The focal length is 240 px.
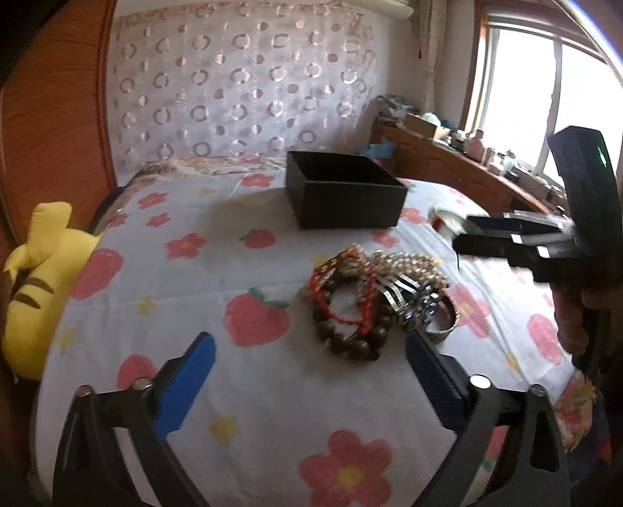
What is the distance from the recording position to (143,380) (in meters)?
0.062

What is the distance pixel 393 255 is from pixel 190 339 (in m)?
0.200

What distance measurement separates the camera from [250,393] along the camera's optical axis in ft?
0.415

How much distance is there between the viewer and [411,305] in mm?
169

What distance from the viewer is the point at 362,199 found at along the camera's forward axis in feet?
0.827

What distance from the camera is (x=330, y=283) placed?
189mm

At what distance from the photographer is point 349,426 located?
0.117 m

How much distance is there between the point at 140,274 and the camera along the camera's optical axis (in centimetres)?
18.5

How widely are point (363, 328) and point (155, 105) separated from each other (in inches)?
84.89

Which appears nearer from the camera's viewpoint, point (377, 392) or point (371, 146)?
point (377, 392)

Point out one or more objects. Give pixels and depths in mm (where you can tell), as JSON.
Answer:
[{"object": "yellow plush toy", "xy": [43, 273]}, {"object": "open black box", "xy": [347, 195], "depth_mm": 245}, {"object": "bangle", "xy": [446, 218]}]

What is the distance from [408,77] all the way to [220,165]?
205.1 centimetres

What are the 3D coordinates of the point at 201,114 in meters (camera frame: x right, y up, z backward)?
(-0.880, 1.214, -1.503)

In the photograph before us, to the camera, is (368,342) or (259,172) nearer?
(368,342)

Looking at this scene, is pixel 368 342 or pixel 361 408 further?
pixel 368 342

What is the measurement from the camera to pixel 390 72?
5.406ft

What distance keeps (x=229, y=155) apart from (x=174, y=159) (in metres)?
0.828

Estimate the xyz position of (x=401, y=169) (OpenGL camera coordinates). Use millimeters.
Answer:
(754, 796, -1789)
